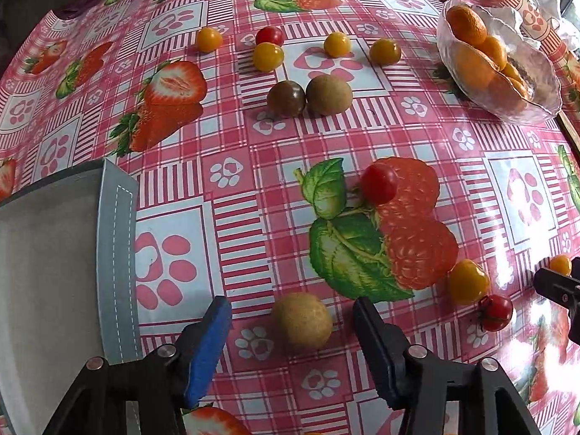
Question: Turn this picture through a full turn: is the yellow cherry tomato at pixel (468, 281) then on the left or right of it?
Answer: right

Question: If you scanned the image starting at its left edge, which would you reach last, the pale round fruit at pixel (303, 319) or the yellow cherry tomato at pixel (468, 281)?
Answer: the yellow cherry tomato

